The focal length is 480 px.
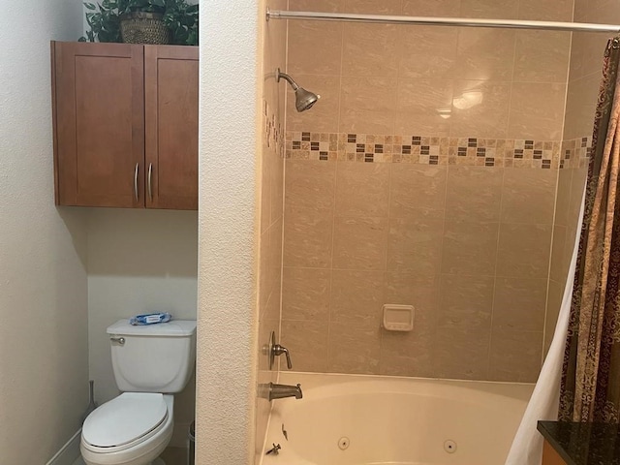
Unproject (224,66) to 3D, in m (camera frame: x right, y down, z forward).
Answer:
(-0.22, -0.42, 1.22)

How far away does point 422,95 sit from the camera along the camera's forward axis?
7.22 ft

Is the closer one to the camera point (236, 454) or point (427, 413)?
point (236, 454)

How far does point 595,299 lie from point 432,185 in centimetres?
102

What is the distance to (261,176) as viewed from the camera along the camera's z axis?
4.35 ft

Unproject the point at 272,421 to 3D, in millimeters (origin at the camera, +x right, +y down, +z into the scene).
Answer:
(-149, 754, 1903)

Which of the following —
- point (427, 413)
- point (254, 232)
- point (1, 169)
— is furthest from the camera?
point (427, 413)

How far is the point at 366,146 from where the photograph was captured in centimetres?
223

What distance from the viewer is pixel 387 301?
231 centimetres

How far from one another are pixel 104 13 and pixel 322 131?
1.18 meters

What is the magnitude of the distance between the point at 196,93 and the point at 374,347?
1473 millimetres

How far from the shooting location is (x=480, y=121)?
7.24 ft

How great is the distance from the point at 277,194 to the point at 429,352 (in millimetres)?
1103

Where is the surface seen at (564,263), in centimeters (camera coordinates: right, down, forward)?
(115, 14, 216)

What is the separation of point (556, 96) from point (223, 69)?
1681 millimetres

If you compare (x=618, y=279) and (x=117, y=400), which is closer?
(x=618, y=279)

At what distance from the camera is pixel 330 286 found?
90.8 inches

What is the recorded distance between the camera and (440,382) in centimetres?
233

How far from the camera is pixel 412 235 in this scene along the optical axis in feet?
7.45

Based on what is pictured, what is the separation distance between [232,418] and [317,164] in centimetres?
127

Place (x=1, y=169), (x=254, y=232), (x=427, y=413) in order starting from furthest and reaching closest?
(x=427, y=413)
(x=1, y=169)
(x=254, y=232)

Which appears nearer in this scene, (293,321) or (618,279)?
(618,279)

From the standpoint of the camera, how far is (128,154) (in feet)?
7.29
